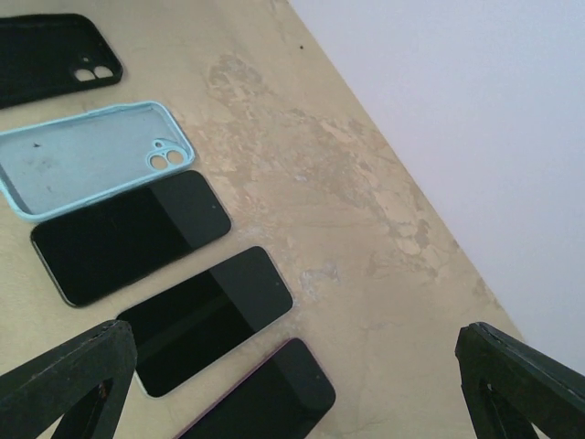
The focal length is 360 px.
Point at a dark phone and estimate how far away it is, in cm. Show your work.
Position in the image: (101, 247)
Edge pixels: (48, 271), (212, 192)
Apparent size = √((212 − 48)² + (271 − 192)²) = 182 px
Physical size ≈ 14.5 cm
Distance from the camera = focal length × physical size ÷ apparent size = 360 × 14.5 ÷ 182 = 28.7 cm
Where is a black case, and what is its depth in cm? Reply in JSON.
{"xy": [43, 48], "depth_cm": 31.5}
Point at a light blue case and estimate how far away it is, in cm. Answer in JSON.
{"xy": [68, 164], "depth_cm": 28.9}
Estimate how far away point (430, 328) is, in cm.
43.4
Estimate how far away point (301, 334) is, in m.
0.343
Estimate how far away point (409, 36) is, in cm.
45.0
